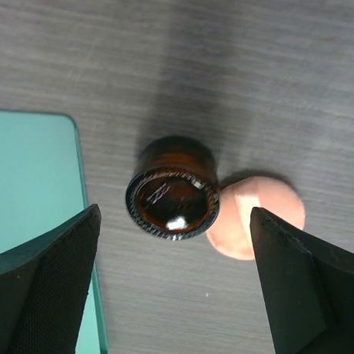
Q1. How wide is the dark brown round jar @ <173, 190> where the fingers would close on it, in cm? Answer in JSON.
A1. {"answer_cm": 4.2}

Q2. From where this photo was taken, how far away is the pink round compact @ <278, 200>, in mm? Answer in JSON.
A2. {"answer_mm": 170}

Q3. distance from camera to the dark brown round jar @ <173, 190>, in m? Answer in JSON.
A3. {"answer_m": 0.145}

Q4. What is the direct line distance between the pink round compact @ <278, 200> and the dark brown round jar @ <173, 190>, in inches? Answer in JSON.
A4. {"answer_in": 2.5}

